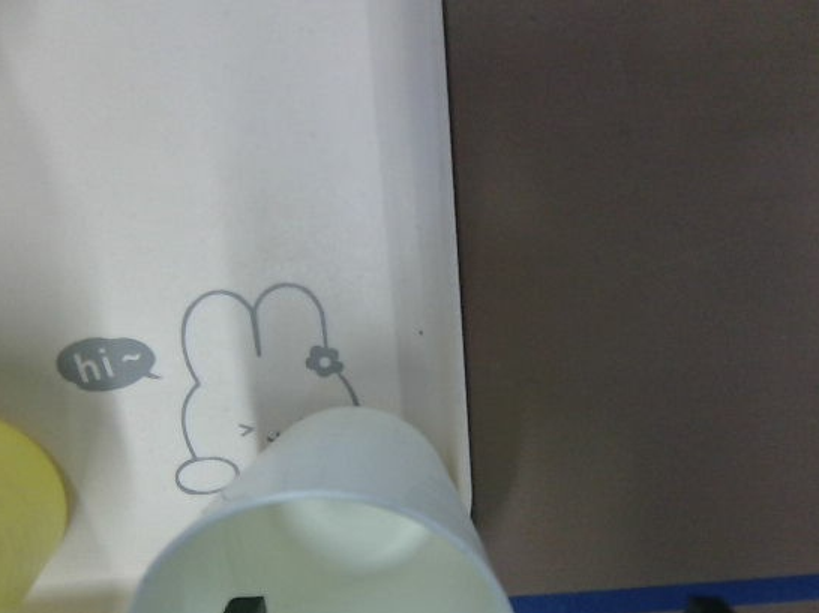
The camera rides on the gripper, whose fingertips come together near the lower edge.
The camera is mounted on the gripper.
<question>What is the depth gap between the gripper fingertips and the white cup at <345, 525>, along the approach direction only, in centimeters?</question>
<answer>5.8 centimeters</answer>
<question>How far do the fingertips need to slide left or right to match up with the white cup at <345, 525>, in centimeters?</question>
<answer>Left 3.9 centimeters</answer>
